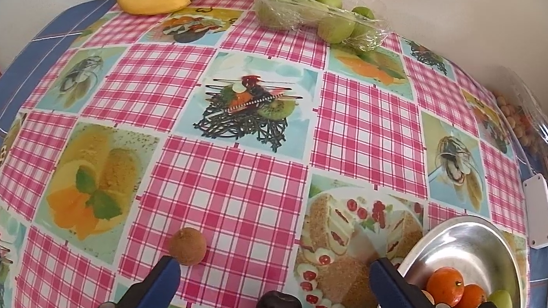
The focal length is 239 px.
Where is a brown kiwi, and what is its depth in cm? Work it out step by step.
Position in the image: (188, 246)
Opposite edges: (173, 233), (203, 259)
Size in pixels = √((203 − 173)² + (259 − 233)²) = 40 px
Physical size ≈ 2.5 cm
Distance = focal length × physical size / size in pixels = 239 × 2.5 / 40 = 14.9 cm
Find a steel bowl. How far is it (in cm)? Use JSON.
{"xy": [463, 242], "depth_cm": 17.2}
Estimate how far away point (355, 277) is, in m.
0.164
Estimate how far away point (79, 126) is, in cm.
18.3
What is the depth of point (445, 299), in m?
0.137
